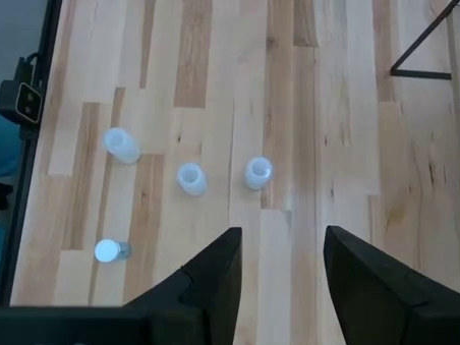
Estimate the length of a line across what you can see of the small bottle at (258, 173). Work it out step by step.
True size: about 3.3 cm
Opposite edges: (245, 173), (272, 173)
Apparent size = 272 - 245 = 27 px
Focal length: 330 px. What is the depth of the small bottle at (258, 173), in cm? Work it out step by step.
Distance = focal length * true size / apparent size = 330 * 3.3 / 27 = 40.3 cm
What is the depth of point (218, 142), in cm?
48.4
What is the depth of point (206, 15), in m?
0.526
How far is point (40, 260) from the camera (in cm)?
43.5
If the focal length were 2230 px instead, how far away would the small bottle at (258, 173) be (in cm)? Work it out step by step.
Distance = focal length * true size / apparent size = 2230 * 3.3 / 27 = 272.6 cm
